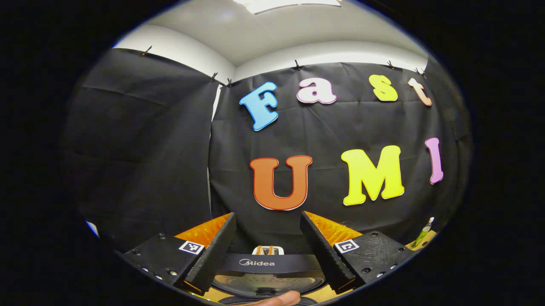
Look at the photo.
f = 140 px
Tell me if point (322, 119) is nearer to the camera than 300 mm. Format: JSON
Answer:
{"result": false}
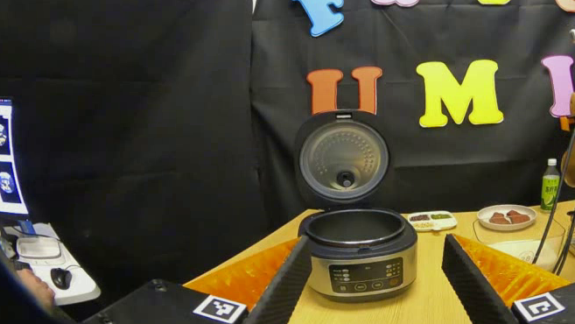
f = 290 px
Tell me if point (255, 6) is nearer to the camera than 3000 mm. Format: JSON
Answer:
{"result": true}
